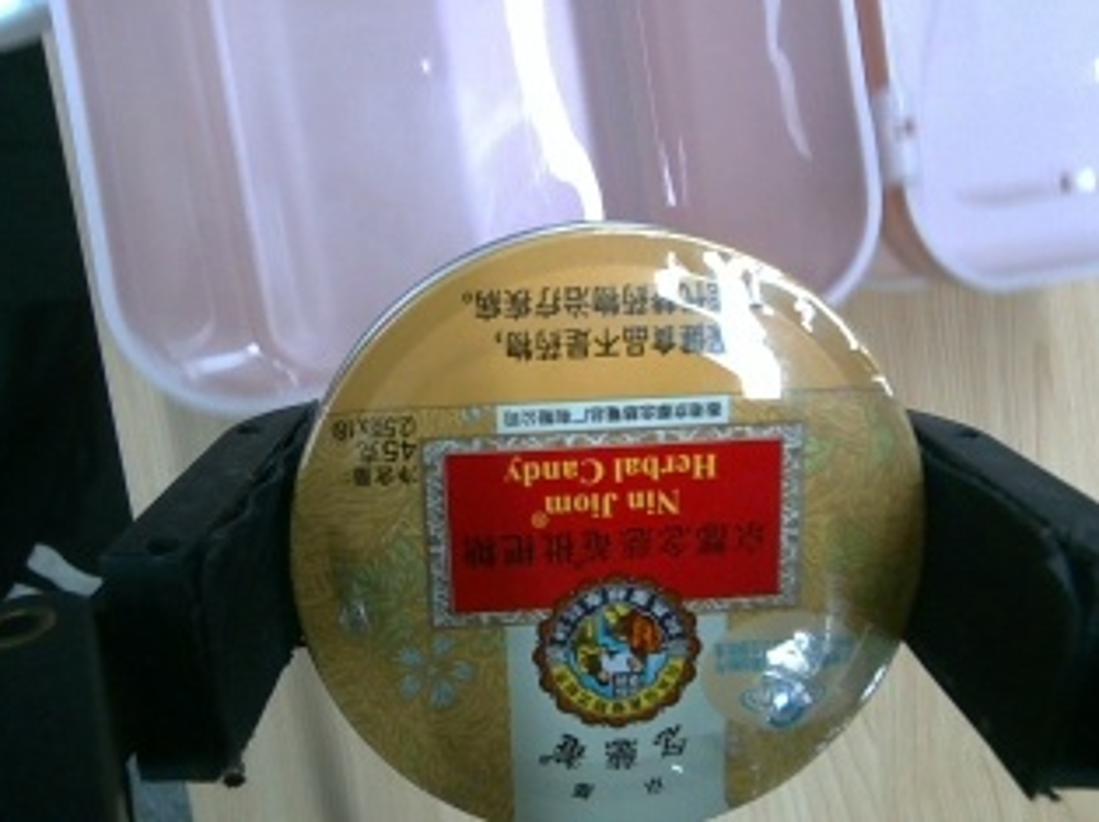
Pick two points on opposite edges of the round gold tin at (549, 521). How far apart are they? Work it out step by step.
Physical size ≈ 6.2 cm
Opposite edges: (295, 521), (918, 521)
Apparent size = 918 - 295 = 623 px
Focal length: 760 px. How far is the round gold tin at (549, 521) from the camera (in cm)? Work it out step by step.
Distance = focal length × physical size / apparent size = 760 × 6.2 / 623 = 7.6 cm
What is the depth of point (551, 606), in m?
0.07
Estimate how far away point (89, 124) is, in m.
0.14
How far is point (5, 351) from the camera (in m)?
0.27
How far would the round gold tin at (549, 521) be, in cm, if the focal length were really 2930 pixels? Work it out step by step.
Distance = focal length × physical size / apparent size = 2930 × 6.2 / 623 = 29.2 cm
